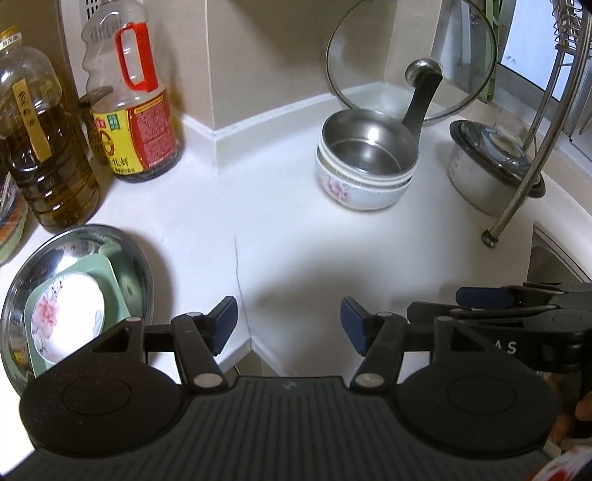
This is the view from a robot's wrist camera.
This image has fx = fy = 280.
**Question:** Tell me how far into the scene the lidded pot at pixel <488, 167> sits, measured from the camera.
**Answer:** 296 mm

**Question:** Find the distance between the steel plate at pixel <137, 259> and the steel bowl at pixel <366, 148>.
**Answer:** 305 mm

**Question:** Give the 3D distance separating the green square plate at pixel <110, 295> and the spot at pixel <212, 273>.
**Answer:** 112 mm

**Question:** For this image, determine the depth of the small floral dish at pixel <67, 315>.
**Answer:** 208 mm

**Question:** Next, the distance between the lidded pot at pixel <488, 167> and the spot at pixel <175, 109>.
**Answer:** 485 mm

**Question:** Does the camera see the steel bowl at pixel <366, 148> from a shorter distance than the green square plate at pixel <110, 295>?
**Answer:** No

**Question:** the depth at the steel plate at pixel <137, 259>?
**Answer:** 231 mm

